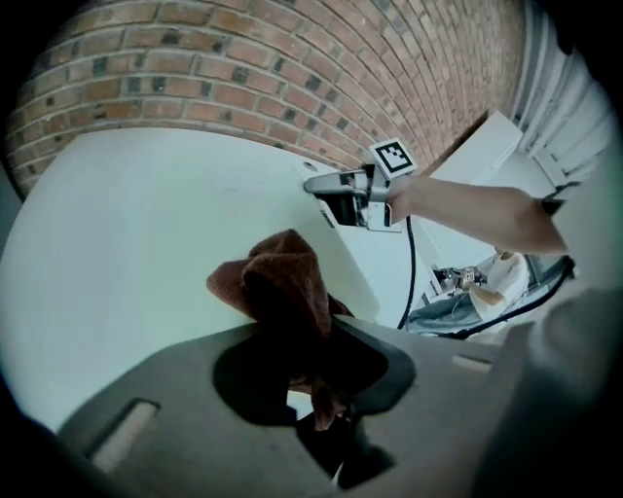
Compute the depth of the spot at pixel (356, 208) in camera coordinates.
27.7 cm.
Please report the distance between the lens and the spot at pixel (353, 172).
22.1 cm.
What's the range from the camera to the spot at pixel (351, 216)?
28.4 cm.
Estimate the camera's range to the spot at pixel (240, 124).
32.7 cm.
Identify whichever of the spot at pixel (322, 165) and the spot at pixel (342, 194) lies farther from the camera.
The spot at pixel (322, 165).
